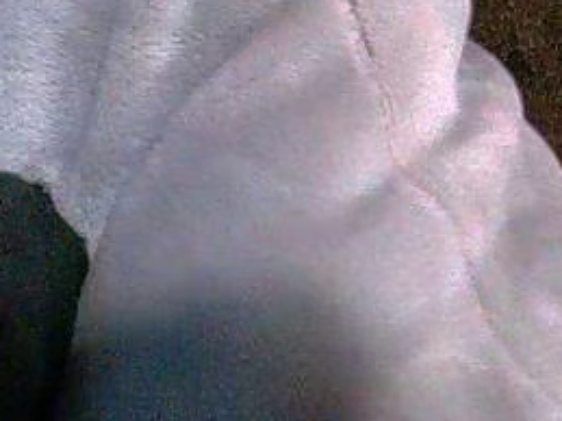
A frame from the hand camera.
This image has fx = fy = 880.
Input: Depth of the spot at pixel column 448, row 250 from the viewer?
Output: About 3.5in
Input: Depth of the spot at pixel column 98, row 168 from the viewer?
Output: About 3.8in
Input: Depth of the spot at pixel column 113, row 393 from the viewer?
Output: About 3.1in
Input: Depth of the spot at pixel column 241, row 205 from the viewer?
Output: About 3.4in
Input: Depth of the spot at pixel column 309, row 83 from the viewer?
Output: About 3.5in
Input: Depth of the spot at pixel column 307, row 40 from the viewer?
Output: About 3.5in
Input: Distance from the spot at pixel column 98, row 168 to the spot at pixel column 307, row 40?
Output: About 1.0in
